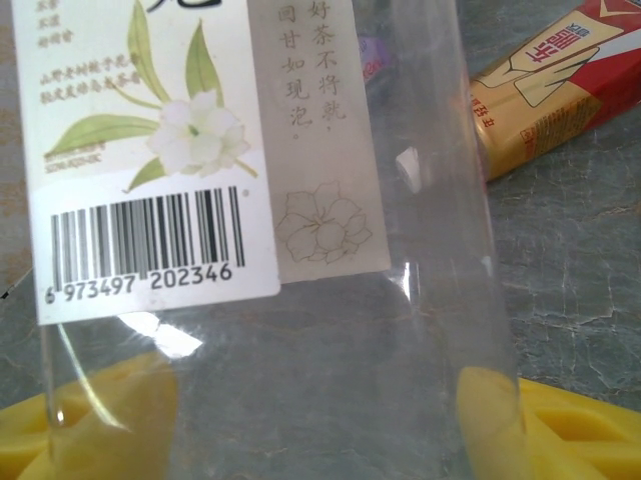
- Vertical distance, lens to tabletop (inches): 9.1
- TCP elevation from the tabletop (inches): 5.7
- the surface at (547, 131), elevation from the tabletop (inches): 1.4
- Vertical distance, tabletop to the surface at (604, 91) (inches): 1.6
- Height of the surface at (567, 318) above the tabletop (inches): 0.0
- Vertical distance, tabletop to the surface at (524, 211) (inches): 0.0
